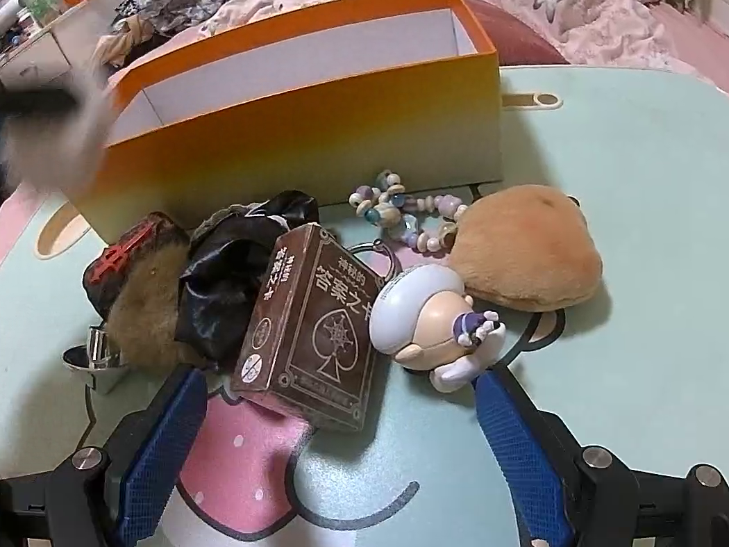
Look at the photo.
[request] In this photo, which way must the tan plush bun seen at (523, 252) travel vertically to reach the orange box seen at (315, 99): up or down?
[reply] up
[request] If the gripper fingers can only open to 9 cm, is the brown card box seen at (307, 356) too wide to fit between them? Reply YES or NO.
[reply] NO
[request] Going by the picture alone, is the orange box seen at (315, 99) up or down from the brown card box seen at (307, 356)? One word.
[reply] up
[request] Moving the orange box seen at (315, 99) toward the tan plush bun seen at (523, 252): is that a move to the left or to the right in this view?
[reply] right
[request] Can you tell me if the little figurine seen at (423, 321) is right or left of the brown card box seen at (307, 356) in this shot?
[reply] right
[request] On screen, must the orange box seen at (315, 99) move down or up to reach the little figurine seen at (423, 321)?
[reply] down
